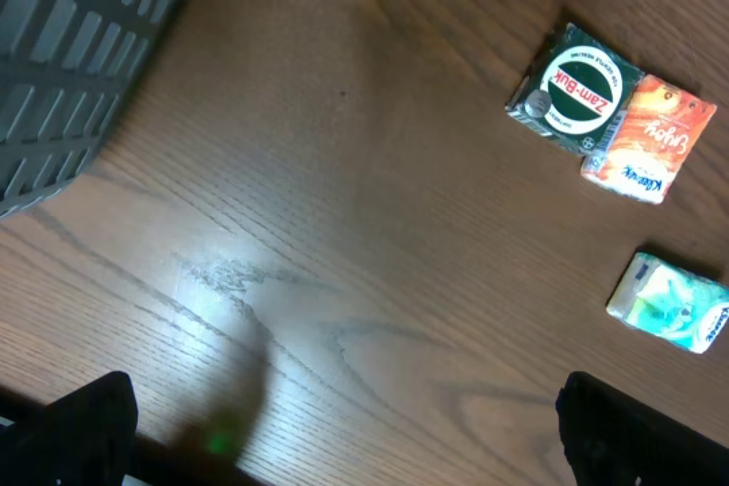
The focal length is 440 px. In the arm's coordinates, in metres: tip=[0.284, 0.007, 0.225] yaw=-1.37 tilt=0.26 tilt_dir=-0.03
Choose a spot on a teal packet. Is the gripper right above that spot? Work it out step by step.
Teal packet: pixel (668, 303)
Going straight down, the gripper lands at: (322, 224)
Offset right in the picture: about 0.253 m
Offset up in the picture: about -0.050 m
Picture right, in the arm's axes = (cos(yaw), sin(yaw)) = (cos(-1.37), sin(-1.37)) = (0.199, -0.980)
Picture up, in the arm's axes = (-sin(yaw), cos(yaw)) = (0.980, 0.199)
Move = offset right * picture right + offset up * picture up = 0.253 * (0.199, -0.980) + (-0.050) * (0.980, 0.199) = (0.001, -0.258) m
Target = tip + move = (0.284, 0.007) + (0.001, -0.258) = (0.285, -0.251) m
Distance to move = sqrt(0.001^2 + (-0.258)^2) = 0.258 m
Lined up (within 0.02 m)? 0.258 >= 0.02, so no
